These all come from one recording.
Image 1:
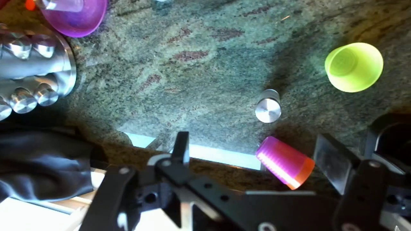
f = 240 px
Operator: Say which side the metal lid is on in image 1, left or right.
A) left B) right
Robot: B
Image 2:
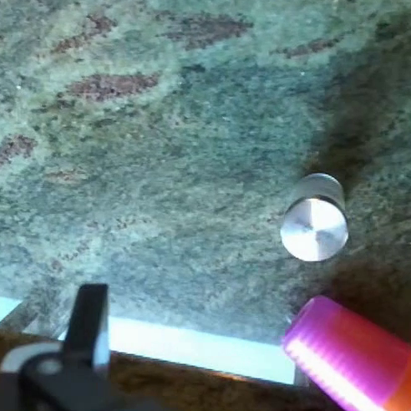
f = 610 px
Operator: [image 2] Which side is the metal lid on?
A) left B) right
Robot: B
